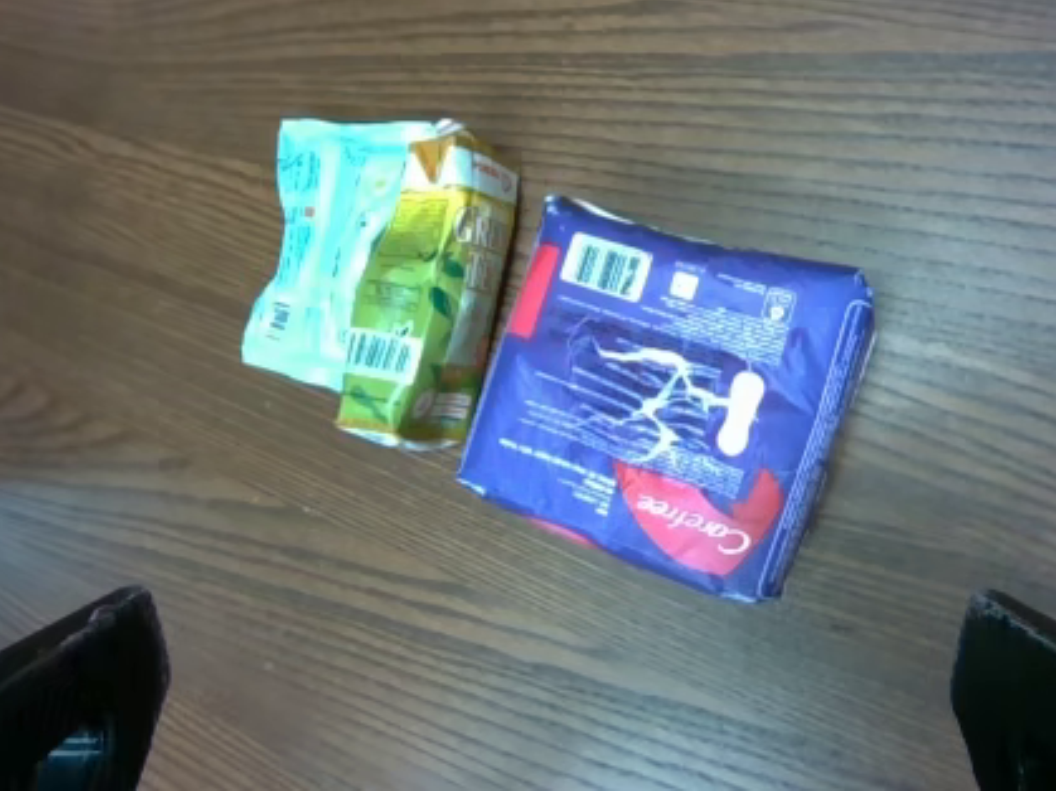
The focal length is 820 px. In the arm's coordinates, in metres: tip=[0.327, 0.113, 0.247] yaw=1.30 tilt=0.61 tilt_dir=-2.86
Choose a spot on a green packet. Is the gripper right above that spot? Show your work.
Green packet: pixel (437, 263)
Going straight down, the gripper lands at: (754, 478)
Error right in the picture ≈ -0.129 m
Error up in the picture ≈ 0.083 m
Picture right, in the arm's axes = (cos(yaw), sin(yaw)) = (cos(1.30), sin(1.30)) = (0.267, 0.964)
Picture up, in the arm's axes = (-sin(yaw), cos(yaw)) = (-0.964, 0.267)
Move = error right × picture right + error up × picture up = -0.129 × (0.267, 0.964) + 0.083 × (-0.964, 0.267) = (-0.114, -0.102) m
New position = tip + move = (0.327, 0.113) + (-0.114, -0.102) = (0.213, 0.011) m
Distance to move = √((-0.114)² + (-0.102)²) = 0.153 m
Lined up (within 0.02 m)? 0.153 ≥ 0.02, so no
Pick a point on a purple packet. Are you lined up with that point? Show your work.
Purple packet: pixel (681, 351)
Going straight down, the gripper lands at: (754, 478)
Error right in the picture ≈ -0.025 m
Error up in the picture ≈ 0.044 m
Picture right, in the arm's axes = (cos(yaw), sin(yaw)) = (cos(1.30), sin(1.30)) = (0.267, 0.964)
Picture up, in the arm's axes = (-sin(yaw), cos(yaw)) = (-0.964, 0.267)
Move = error right × picture right + error up × picture up = -0.025 × (0.267, 0.964) + 0.044 × (-0.964, 0.267) = (-0.049, -0.012) m
New position = tip + move = (0.327, 0.113) + (-0.049, -0.012) = (0.278, 0.101) m
Distance to move = √((-0.049)² + (-0.012)²) = 0.050 m
Lined up (within 0.02 m)? 0.050 ≥ 0.02, so no
